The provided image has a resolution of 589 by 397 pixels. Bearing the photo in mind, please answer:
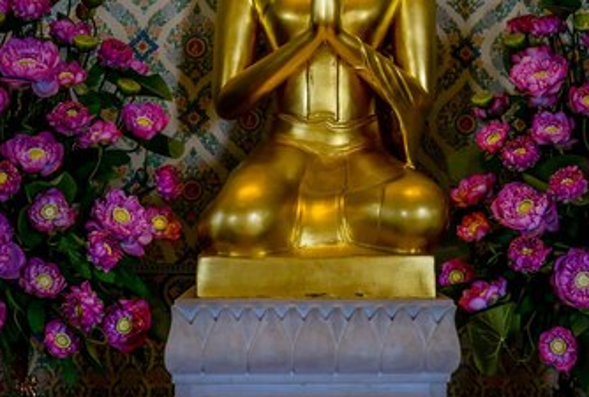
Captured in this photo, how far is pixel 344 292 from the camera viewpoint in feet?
7.22

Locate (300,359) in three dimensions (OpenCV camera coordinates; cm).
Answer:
(1, 33, 207)

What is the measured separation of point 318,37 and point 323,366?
0.80 meters

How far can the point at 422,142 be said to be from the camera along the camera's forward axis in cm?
300

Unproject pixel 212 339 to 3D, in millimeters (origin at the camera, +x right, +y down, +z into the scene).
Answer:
(-169, 290, 2078)

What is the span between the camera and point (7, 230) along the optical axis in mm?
2126

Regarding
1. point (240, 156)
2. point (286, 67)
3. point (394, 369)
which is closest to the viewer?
point (394, 369)

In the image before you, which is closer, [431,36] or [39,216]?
[39,216]

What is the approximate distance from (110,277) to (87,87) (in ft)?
1.57

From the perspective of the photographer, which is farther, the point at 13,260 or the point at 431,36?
the point at 431,36

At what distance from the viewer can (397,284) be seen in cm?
221

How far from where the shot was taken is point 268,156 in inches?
97.2

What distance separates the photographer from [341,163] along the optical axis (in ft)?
8.17

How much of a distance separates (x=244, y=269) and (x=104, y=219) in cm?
33

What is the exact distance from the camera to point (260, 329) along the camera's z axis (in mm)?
2086

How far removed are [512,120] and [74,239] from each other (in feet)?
3.61

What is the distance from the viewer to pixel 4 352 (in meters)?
2.24

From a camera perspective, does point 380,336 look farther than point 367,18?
No

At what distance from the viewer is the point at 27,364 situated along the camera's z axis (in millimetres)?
2341

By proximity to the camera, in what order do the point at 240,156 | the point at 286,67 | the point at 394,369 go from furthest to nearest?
the point at 240,156 > the point at 286,67 > the point at 394,369

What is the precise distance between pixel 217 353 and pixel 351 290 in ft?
1.10

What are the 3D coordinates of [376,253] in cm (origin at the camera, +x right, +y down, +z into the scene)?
(19, 12, 228)

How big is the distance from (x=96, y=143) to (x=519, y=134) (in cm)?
100
